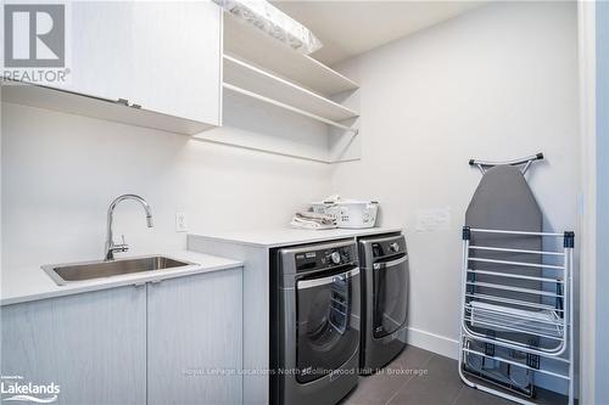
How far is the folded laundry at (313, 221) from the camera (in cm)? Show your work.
Edge pixels: (290, 221), (336, 225)
True span ≈ 36.7 cm
Apparent span = sqrt((336 - 290)^2 + (225 - 221)^2) = 46 px
Focal length ≈ 280 px
Distance from the camera = focal length * true span / apparent span = 280 * 36.7 / 46 = 223.4 cm
